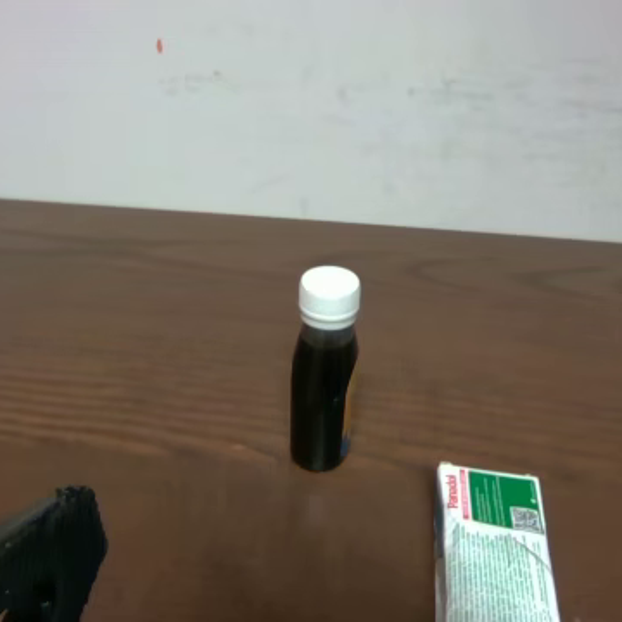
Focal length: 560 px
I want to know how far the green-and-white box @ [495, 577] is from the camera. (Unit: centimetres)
~23.3cm

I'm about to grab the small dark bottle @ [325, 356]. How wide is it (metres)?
~0.032m

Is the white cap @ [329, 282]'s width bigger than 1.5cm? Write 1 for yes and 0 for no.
1

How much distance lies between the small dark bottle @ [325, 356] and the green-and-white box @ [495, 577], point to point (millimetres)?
~124mm

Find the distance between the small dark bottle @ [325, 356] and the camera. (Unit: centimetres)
~28.0cm

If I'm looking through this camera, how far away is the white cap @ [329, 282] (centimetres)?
~27.1cm

